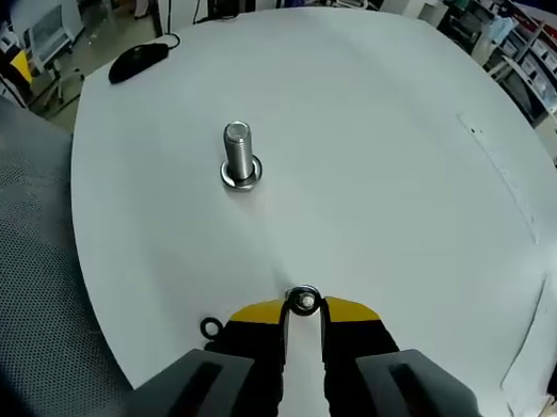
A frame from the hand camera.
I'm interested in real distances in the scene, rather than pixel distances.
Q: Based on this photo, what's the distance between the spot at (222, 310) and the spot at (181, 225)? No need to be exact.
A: ~8 cm
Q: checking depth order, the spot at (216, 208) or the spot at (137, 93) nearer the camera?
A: the spot at (216, 208)
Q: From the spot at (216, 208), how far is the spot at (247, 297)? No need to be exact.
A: ~8 cm
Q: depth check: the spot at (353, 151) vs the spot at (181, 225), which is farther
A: the spot at (353, 151)
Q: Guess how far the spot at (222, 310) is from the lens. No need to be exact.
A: ~16 cm
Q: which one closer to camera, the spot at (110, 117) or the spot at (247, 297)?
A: the spot at (247, 297)
